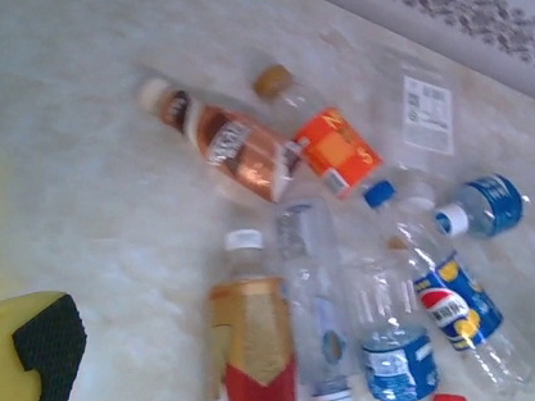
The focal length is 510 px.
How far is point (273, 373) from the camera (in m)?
0.369
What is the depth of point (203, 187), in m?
0.477
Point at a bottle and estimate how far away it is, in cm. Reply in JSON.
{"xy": [252, 345], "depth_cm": 37.2}
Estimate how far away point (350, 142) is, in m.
0.487
